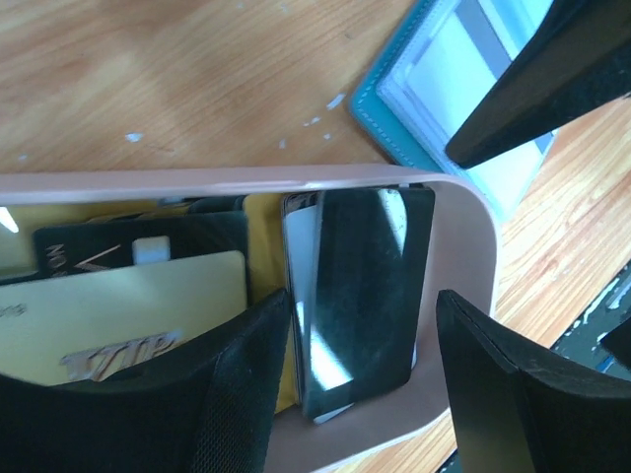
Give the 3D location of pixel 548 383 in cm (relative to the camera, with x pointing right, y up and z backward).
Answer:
(3.6, -2.3, -6.1)

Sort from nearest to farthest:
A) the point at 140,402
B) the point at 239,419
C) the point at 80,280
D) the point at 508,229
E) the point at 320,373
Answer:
the point at 140,402, the point at 239,419, the point at 80,280, the point at 320,373, the point at 508,229

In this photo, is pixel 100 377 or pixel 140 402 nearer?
pixel 140 402

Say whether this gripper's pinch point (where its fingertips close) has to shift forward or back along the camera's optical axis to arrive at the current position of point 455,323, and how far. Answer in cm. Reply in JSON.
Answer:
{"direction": "back", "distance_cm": 3.6}

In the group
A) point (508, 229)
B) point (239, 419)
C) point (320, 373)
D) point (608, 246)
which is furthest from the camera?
point (608, 246)

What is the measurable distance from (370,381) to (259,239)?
7.2 cm

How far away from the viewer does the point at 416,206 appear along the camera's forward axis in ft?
0.49

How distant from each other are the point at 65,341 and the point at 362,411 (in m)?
0.10

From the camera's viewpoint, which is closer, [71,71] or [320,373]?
[71,71]

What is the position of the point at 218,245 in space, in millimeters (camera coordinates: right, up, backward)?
(-28, -3, -131)

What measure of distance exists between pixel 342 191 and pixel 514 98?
73mm

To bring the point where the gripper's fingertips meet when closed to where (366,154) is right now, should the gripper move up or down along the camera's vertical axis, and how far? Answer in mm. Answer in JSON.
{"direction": "up", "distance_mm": 53}

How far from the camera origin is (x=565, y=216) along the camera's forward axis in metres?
0.24

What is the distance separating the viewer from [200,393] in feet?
0.24

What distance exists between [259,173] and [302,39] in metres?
0.05

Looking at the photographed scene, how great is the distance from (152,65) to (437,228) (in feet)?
0.38

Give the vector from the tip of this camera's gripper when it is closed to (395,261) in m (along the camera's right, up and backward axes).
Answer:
(0.014, 0.011, -0.005)

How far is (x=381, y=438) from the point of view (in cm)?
15.5

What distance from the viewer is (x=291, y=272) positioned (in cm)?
14.0

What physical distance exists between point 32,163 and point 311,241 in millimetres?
81

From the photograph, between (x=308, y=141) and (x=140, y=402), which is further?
(x=308, y=141)

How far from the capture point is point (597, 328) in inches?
11.37

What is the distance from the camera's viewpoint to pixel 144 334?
0.13 metres

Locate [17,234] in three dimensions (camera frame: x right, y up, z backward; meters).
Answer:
(-0.076, 0.001, -0.117)

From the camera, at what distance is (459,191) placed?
0.479 feet

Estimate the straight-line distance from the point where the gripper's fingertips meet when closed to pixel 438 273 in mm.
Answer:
50

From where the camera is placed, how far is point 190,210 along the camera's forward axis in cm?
12.8
